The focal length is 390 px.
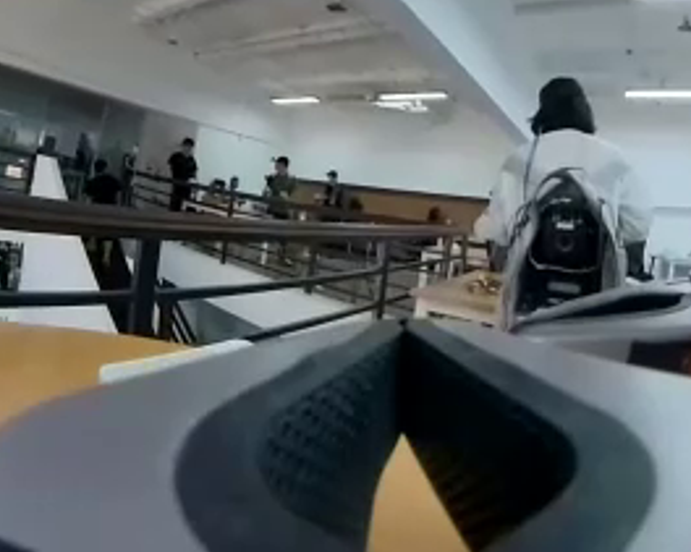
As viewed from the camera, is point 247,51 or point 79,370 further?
point 247,51

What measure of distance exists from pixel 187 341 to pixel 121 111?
3.358 m

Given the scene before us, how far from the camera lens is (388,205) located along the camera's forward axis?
5597mm

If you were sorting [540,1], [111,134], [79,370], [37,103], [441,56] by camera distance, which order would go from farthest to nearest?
1. [111,134]
2. [37,103]
3. [540,1]
4. [441,56]
5. [79,370]

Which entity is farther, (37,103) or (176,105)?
(176,105)

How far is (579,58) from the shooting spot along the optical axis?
3642 millimetres

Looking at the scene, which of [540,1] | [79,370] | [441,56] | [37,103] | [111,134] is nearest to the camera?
[79,370]

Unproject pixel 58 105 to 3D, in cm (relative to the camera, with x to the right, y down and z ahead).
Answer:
(-385.8, -192.2, 436.8)

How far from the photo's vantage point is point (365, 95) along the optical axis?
507.5cm

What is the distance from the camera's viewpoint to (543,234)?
98.2cm

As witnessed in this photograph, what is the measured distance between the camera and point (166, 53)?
5.012m

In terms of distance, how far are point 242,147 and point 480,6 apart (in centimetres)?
413.7

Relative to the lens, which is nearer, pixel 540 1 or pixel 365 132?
pixel 540 1

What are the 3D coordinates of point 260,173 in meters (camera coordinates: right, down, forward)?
(-1.255, -1.422, 5.600)

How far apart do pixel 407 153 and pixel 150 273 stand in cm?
497.8

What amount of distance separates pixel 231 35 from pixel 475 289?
4.850 m

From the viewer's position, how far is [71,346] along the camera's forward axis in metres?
0.688

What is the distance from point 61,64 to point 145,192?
2.022 meters

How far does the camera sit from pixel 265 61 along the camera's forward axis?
5.144 m

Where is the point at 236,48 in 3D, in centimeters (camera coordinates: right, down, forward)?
(-159.4, -301.0, 475.5)

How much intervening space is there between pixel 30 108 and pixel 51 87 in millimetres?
385

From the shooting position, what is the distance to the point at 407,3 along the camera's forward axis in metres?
1.377

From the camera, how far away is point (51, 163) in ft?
12.498
